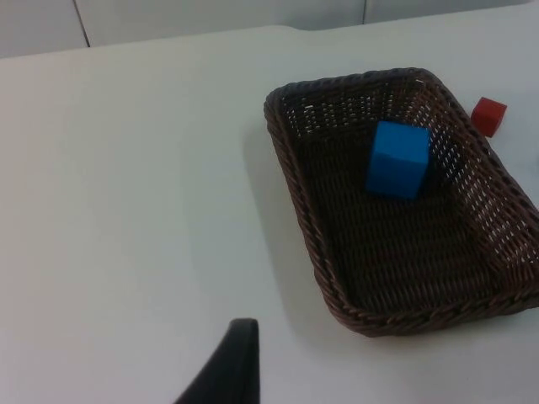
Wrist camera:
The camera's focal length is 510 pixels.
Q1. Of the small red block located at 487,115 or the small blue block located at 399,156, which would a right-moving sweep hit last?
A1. the small red block

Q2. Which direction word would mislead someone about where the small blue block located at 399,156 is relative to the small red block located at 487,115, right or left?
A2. right

